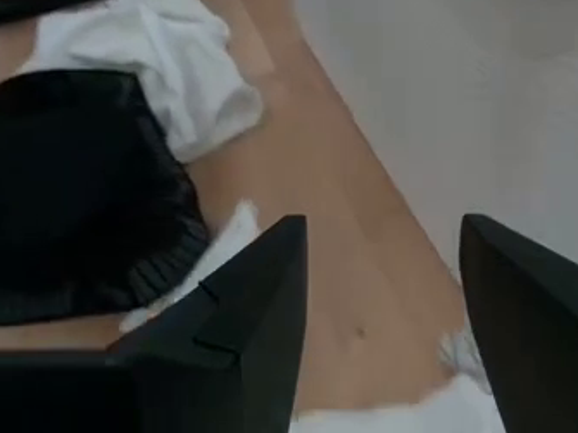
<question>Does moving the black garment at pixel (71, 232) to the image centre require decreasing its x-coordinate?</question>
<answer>No</answer>
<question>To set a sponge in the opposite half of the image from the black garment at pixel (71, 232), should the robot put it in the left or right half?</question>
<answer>Right</answer>
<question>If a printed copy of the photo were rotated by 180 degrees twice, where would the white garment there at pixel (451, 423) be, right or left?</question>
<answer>Right</answer>
